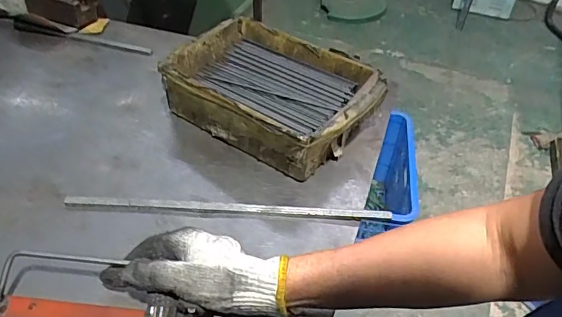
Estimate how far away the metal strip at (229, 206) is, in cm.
51.1
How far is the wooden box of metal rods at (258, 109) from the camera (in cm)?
61.4
